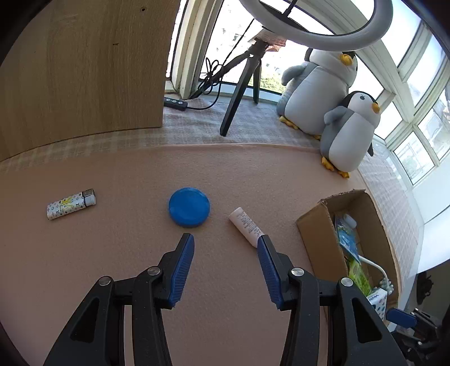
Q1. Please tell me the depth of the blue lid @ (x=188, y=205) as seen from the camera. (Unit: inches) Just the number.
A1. 7.9

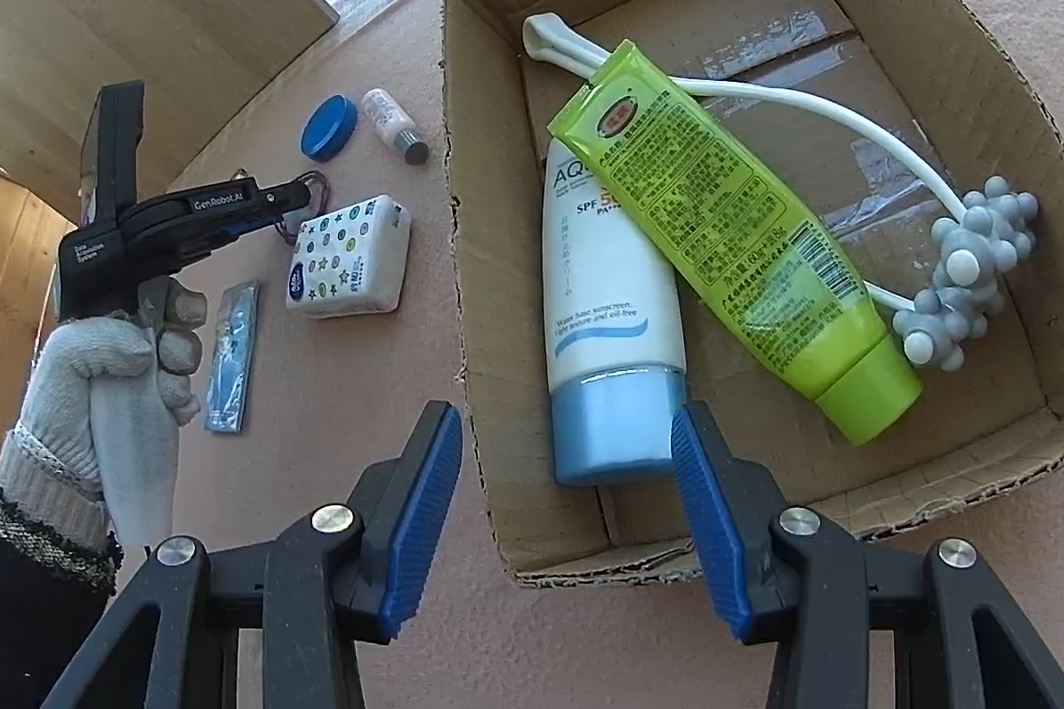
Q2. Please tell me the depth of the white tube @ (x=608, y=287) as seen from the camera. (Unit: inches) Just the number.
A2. 6.8

